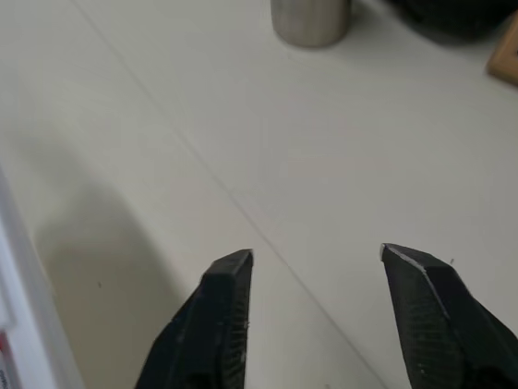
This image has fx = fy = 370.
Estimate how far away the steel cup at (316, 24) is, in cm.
32.7
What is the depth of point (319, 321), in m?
0.204
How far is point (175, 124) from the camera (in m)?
0.277
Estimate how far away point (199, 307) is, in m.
0.069
